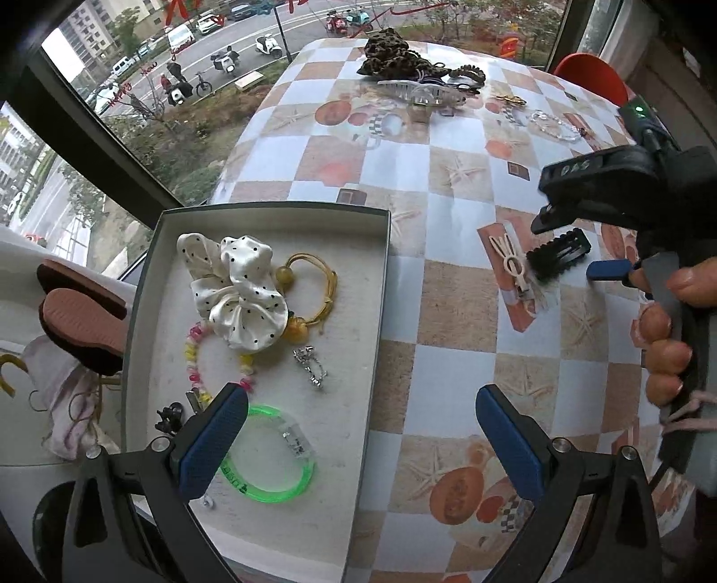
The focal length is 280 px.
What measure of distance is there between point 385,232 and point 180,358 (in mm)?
204

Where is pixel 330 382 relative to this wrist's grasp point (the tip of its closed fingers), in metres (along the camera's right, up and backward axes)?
(-0.022, -0.019, -0.060)

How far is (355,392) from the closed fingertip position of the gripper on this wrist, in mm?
64

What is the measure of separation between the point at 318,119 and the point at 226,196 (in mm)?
134

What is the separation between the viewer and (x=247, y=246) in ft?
0.568

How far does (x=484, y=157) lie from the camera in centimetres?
23.6

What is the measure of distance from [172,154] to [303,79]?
168.0 centimetres

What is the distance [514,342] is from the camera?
191 millimetres

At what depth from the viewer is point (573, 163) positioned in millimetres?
112

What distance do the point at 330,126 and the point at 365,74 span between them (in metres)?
0.118

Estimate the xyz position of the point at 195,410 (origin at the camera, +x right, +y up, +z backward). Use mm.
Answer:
(-127, -80, -174)

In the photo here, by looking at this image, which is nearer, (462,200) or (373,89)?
(462,200)

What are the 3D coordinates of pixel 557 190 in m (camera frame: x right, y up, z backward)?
(0.120, 0.071, -0.127)

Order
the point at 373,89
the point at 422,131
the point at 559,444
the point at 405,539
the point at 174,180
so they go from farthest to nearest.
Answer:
1. the point at 174,180
2. the point at 373,89
3. the point at 422,131
4. the point at 405,539
5. the point at 559,444

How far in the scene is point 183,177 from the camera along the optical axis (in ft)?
3.995

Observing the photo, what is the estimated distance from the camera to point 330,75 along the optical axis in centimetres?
28.8

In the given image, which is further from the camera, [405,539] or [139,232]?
[139,232]

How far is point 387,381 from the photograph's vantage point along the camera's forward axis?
0.631 ft

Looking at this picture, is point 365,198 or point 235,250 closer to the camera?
point 235,250

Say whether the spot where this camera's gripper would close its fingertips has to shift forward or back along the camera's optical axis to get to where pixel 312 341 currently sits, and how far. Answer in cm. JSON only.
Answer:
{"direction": "forward", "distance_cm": 6.7}

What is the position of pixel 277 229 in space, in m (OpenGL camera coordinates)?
(-0.071, 0.064, -0.220)

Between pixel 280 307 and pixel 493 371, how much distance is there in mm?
163

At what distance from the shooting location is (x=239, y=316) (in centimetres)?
17.5

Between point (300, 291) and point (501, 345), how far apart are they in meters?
0.160

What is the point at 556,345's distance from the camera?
18.7 centimetres

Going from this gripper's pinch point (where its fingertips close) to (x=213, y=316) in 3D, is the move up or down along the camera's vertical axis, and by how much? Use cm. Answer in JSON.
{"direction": "up", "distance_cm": 2.7}

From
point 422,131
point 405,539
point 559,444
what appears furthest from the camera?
point 422,131
